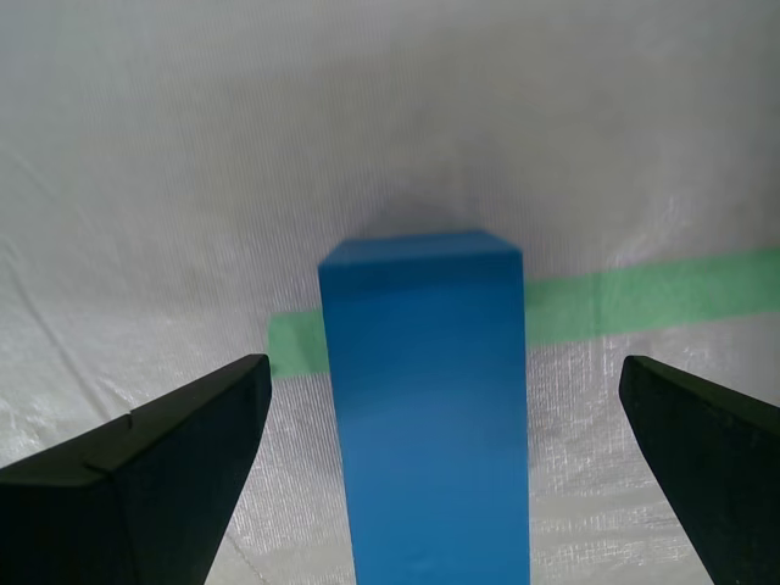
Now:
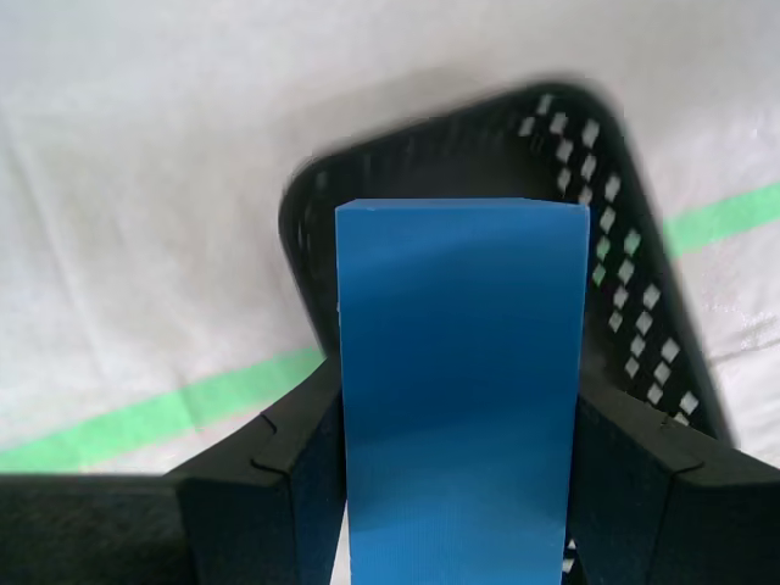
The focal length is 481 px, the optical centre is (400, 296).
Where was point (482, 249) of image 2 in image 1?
moved
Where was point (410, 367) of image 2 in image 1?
moved
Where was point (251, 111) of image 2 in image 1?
out of view
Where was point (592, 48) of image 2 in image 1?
out of view
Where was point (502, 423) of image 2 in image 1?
moved
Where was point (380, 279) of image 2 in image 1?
moved
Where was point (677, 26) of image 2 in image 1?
out of view
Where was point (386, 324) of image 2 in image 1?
moved
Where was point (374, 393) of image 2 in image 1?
moved
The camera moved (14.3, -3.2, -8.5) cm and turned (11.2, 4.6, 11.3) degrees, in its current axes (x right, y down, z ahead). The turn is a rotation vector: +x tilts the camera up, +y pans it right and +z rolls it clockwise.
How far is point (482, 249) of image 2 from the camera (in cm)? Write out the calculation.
Match in image 1: it moved, so can't triangulate
Estimated depth ≈ 7.5 cm
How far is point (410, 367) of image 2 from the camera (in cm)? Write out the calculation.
Match in image 1: it moved, so can't triangulate
Estimated depth ≈ 8.0 cm
